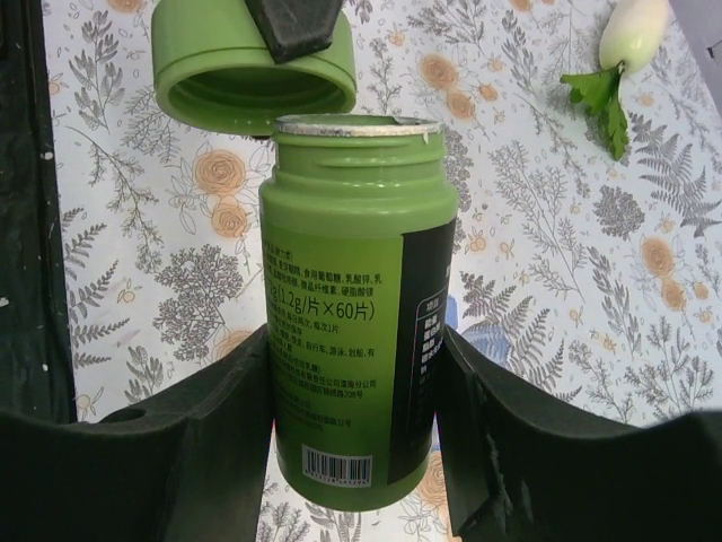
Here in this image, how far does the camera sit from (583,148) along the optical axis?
457 mm

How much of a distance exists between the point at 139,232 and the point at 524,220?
0.327 metres

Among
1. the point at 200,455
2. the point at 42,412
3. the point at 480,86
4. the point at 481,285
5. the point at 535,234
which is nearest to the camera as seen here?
the point at 200,455

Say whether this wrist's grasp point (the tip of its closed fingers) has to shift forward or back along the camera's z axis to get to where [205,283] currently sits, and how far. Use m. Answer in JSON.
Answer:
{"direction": "forward", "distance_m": 0.174}

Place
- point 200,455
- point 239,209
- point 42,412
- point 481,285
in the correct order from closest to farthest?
point 200,455
point 42,412
point 239,209
point 481,285

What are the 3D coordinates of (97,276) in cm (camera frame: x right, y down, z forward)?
(-18.4, 0.0, 30.6)

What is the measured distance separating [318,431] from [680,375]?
17.11 inches

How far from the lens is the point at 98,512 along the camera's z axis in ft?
0.171

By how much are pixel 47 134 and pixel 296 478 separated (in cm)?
33.5

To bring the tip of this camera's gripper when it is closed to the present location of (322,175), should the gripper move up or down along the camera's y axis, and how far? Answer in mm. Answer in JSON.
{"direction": "up", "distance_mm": 40}

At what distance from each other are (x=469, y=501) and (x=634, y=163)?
49.0 cm

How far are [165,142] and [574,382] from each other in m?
0.392

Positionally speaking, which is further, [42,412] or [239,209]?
[239,209]

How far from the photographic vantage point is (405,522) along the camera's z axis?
0.316 meters

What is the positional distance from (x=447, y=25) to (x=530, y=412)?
0.475 m

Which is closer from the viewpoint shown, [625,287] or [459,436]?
[459,436]

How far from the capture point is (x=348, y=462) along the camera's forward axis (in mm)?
115

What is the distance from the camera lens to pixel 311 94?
13.3 cm

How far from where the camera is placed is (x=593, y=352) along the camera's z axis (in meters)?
0.394

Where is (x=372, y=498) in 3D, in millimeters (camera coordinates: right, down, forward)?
(3, 61, 121)

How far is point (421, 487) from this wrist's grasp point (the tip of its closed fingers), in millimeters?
228

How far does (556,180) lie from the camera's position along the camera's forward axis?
436 millimetres

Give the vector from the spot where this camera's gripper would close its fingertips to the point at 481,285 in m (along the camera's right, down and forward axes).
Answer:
(0.105, -0.011, 0.233)

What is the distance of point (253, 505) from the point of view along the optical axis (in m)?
0.109

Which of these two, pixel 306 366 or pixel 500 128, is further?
pixel 500 128

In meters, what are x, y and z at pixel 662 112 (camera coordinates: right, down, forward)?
(0.347, -0.188, 0.504)

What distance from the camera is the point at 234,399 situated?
0.305 feet
